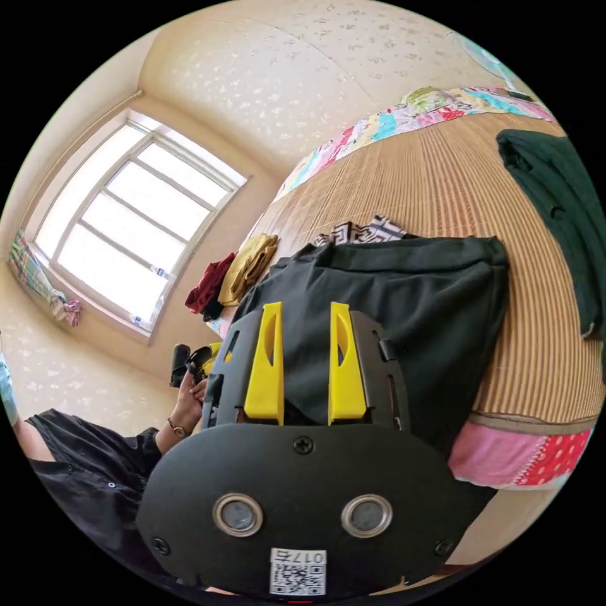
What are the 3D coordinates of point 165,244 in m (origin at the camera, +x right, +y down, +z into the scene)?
(-1.459, -0.675, 1.489)

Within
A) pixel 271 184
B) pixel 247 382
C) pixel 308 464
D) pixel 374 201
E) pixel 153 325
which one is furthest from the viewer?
pixel 271 184

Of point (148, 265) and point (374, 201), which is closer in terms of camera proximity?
point (374, 201)

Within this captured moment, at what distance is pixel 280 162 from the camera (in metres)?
1.731

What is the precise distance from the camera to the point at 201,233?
159.3 cm

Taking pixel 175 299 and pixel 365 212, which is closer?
pixel 365 212

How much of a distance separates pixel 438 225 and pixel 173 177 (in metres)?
2.580

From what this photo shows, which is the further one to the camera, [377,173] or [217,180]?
[217,180]

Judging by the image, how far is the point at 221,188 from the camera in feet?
5.851

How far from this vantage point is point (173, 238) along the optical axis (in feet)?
5.014

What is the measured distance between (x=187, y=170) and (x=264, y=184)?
3.365 feet

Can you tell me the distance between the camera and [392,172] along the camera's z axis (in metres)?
0.388

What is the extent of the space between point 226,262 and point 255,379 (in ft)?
2.938

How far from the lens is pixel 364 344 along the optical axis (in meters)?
0.084

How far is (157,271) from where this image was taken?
1.418 meters

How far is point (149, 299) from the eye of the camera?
1412 millimetres

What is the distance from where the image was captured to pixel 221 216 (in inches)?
64.93

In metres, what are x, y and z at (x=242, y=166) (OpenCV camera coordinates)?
(-0.727, -1.720, 1.671)

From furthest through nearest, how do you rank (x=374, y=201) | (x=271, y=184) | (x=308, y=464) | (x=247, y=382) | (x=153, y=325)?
(x=271, y=184) > (x=153, y=325) > (x=374, y=201) > (x=247, y=382) > (x=308, y=464)

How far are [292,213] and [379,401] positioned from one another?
0.897 meters

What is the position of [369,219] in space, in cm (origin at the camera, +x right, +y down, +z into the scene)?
(15.9, -20.4, 36.5)

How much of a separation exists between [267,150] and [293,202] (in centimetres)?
152.4

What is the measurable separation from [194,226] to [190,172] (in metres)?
0.791
